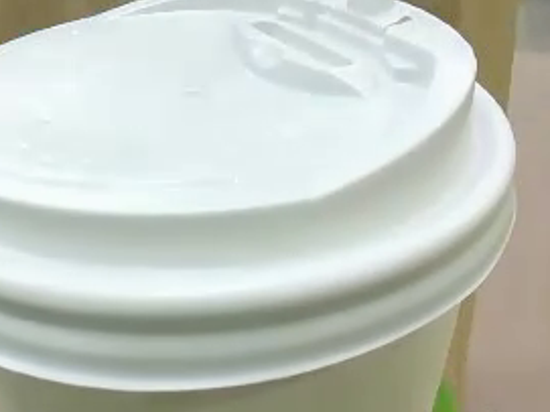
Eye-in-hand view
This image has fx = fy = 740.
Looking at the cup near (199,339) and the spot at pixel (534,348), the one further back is the spot at pixel (534,348).
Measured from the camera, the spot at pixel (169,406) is 3 inches away.
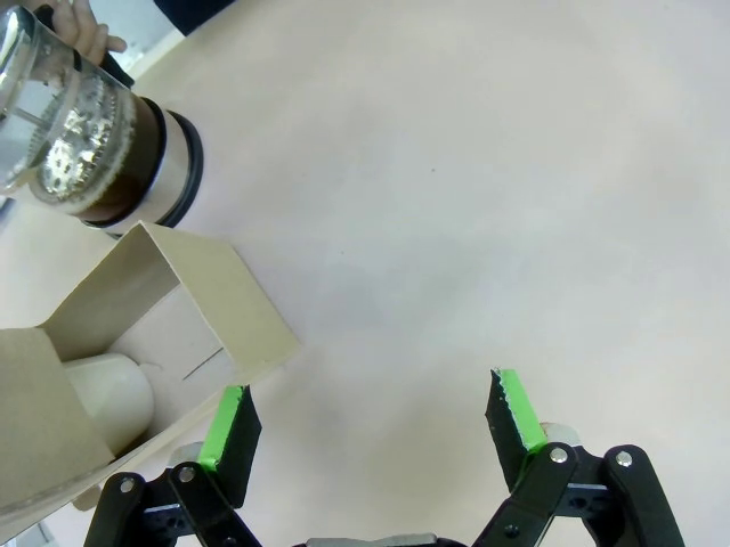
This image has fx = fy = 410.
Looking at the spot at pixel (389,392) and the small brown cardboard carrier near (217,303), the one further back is the spot at pixel (389,392).
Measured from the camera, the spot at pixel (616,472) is 3 inches away.
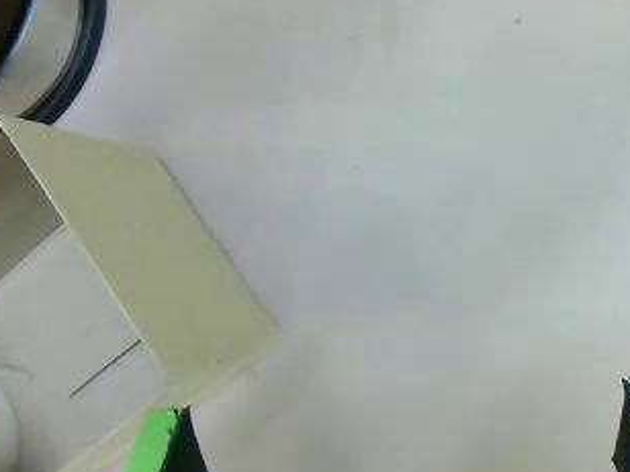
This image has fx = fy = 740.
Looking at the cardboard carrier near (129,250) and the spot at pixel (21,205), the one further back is the spot at pixel (21,205).
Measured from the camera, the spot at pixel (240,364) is 9 inches away.
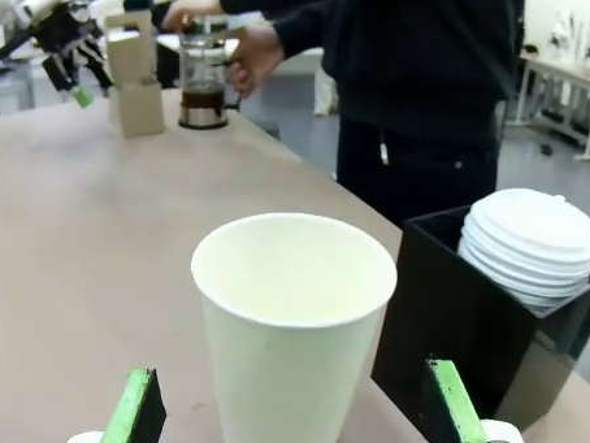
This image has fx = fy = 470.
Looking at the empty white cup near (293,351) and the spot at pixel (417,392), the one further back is the spot at pixel (417,392).
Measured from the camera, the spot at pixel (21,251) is 19 inches away.
